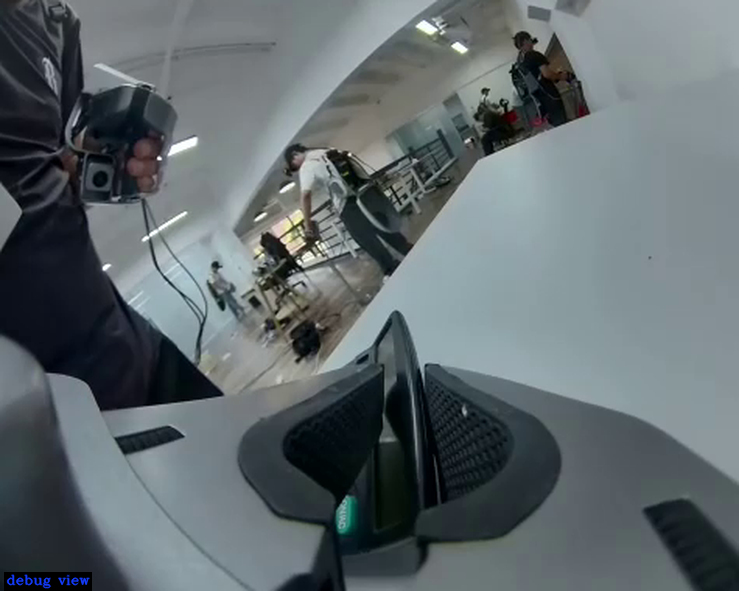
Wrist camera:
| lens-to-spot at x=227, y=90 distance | 2.2 m |
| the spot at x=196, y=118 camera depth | 2.3 m |
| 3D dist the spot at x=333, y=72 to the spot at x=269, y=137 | 1.5 m |
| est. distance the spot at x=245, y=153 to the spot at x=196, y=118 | 1.0 m |
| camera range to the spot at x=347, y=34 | 1.5 m |
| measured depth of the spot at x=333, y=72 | 1.8 m |
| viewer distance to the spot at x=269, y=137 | 2.9 m |
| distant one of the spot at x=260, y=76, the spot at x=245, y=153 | the spot at x=245, y=153 |
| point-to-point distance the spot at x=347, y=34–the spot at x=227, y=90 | 1.9 m |
